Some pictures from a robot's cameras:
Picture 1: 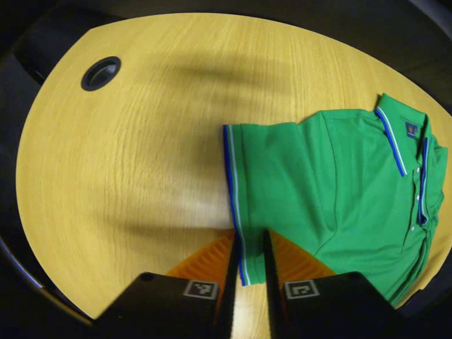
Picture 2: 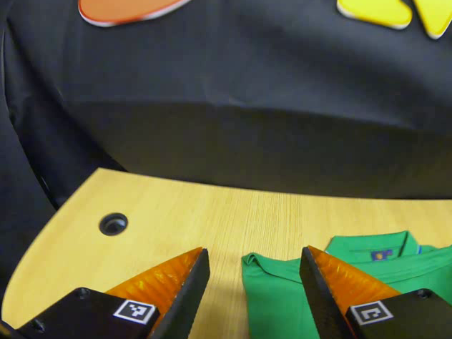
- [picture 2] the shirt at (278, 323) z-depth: 206 mm.
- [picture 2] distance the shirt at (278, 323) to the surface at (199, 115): 323 mm.
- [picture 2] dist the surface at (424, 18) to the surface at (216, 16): 277 mm.
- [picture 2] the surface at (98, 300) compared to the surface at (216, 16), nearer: The surface at (98, 300).
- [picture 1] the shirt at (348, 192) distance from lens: 145 mm.
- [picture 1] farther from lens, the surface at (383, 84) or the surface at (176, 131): The surface at (383, 84).
